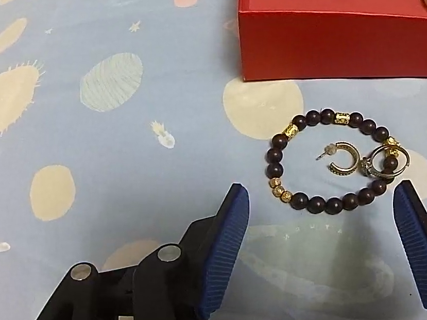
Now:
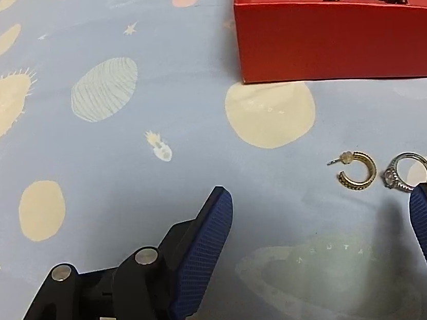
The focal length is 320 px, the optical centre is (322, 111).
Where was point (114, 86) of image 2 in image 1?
[120, 79]
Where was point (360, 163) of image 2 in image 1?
[345, 151]
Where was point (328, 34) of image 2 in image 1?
[316, 39]
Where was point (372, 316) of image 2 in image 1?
[349, 289]
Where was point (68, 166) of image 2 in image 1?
[78, 152]
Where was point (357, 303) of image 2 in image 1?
[336, 277]
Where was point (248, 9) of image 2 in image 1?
[248, 13]
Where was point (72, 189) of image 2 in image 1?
[81, 174]
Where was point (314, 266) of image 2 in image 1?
[299, 242]
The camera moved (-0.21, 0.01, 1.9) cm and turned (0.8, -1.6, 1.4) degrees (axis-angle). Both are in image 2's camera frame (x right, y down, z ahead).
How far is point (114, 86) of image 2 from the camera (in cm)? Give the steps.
In image 1: (120, 79)
Lens distortion: too large to triangulate
Estimated depth ≈ 15.7 cm
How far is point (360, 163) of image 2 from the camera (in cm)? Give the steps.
In image 1: (345, 151)
Lens distortion: small
Corrected for the turn = (345, 151) rotated by (-0.8, 1.6, -1.4) degrees = (355, 155)
Disparity in y = 155 − 163 = -8 px, too small to triangulate
Estimated depth ≈ 14.5 cm
